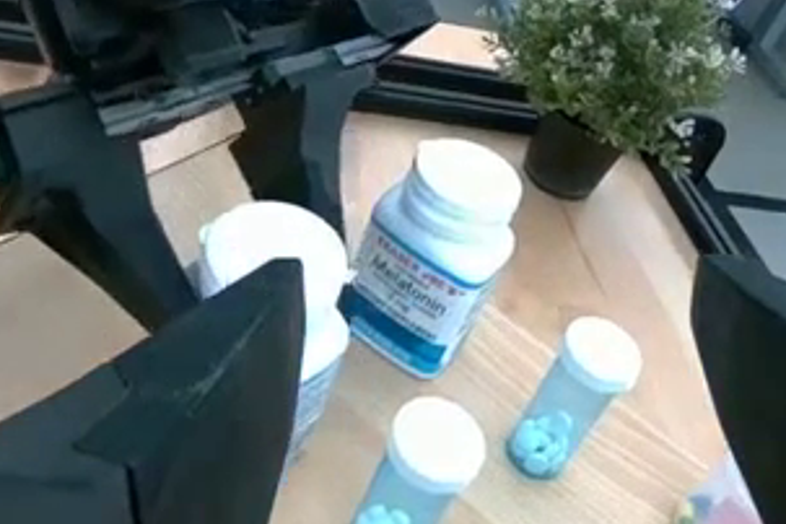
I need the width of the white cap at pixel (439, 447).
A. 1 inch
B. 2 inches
A
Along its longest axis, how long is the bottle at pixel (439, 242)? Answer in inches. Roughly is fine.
3 inches
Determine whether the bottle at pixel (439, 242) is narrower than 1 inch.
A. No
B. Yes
A
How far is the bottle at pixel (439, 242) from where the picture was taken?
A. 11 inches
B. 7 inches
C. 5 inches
A
